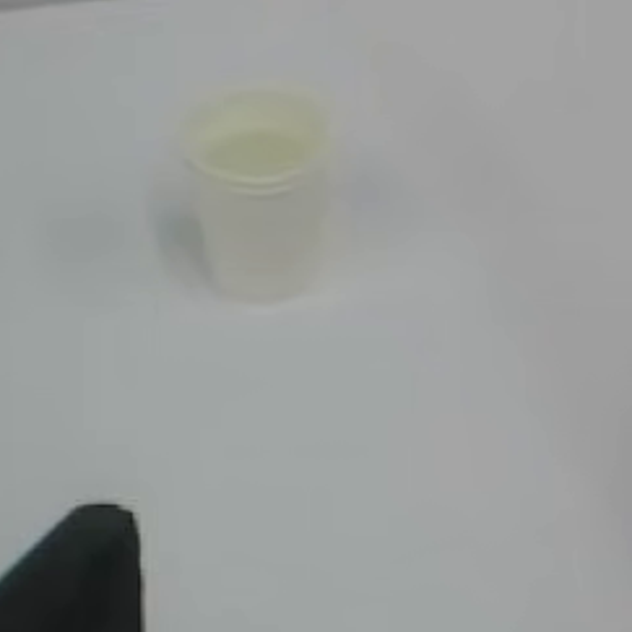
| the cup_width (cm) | 6 |
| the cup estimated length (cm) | 10 |
